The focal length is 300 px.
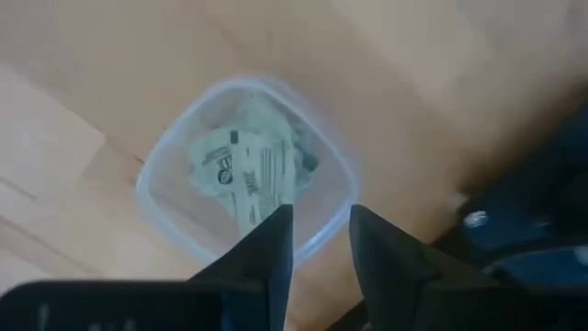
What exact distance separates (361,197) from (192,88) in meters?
0.119

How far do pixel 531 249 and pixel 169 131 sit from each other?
206 mm

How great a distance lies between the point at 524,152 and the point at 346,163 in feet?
0.342

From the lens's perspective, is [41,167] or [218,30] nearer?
[218,30]

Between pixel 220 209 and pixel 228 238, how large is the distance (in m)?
0.023

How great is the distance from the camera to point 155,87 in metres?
0.165

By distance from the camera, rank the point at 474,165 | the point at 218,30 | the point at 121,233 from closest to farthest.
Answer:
the point at 218,30, the point at 474,165, the point at 121,233

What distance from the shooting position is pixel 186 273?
0.692ft

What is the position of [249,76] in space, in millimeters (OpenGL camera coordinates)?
(-24, 48, -162)

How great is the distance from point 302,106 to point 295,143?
0.073 feet

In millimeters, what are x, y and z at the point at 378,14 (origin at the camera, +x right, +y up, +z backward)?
(43, 76, -150)

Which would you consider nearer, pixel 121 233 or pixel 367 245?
pixel 367 245

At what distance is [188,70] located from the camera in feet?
0.529

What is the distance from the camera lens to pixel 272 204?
155mm

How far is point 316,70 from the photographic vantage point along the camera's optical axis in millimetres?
160

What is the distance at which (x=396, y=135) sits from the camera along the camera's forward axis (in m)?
0.172

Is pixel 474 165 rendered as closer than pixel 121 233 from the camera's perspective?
Yes

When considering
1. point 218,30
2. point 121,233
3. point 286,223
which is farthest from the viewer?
point 121,233

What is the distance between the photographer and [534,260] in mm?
158

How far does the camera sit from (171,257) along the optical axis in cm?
20.7

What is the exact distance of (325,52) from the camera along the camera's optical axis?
15.7cm

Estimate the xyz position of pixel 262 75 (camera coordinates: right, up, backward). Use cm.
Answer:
(-1.7, 4.8, -16.2)

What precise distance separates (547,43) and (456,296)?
0.171 metres
